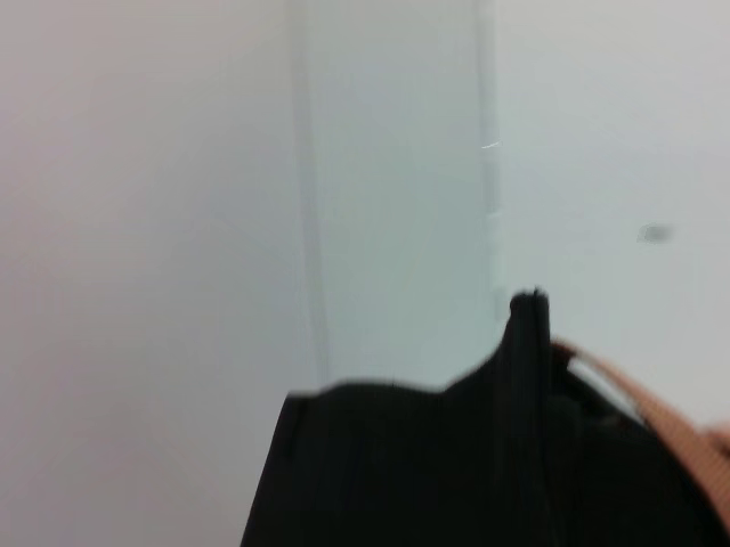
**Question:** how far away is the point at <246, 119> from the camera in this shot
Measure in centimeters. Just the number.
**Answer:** 59.8

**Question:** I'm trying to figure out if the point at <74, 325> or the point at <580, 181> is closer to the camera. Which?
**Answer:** point at <74, 325>

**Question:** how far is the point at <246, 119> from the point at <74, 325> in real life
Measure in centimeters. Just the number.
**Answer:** 23.1

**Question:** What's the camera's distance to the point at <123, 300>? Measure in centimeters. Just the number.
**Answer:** 50.4

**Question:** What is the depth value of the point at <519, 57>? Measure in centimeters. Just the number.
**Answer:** 93.8

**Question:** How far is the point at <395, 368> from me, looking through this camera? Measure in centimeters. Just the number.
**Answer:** 76.2

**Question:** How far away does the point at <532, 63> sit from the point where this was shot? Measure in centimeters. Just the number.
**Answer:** 93.1

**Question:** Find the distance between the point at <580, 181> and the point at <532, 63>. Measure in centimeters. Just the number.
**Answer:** 17.1

